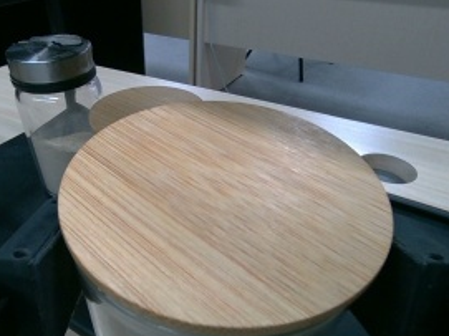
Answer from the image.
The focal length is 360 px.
**Question:** Using the usual image convention with the origin at the top-left corner, which has a greater row index: the jar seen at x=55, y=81 or the wooden lid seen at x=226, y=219?
**Answer:** the wooden lid

**Question:** If this photo were turned upside down, which would then appear higher in it: the wooden lid or the jar?
**Answer:** the wooden lid

**Question:** Is the jar's pixel x-coordinate greater than half the image width?
**Answer:** no

**Question:** When the wooden lid is spotted before the jar during a straight side-to-side glance across the photo, toward which side, right or left, is the glance moving?
**Answer:** left

